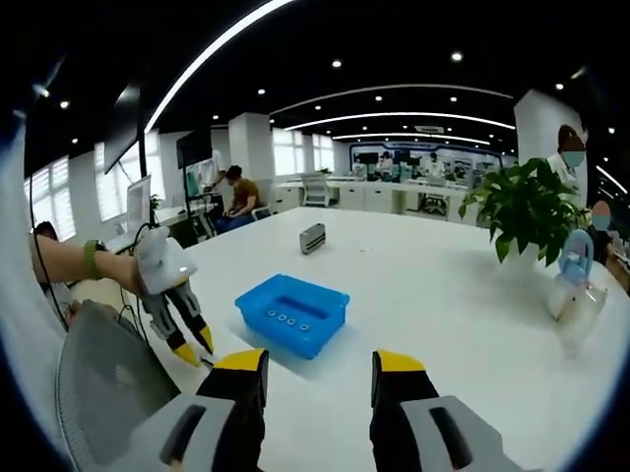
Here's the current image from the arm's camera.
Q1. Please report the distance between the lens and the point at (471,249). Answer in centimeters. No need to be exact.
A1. 59

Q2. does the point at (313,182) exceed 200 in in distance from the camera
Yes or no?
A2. No

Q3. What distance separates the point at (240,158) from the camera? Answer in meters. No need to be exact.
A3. 3.55

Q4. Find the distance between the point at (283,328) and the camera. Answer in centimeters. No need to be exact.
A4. 27

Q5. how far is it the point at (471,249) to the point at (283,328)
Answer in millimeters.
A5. 676

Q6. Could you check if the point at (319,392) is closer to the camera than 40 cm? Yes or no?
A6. Yes

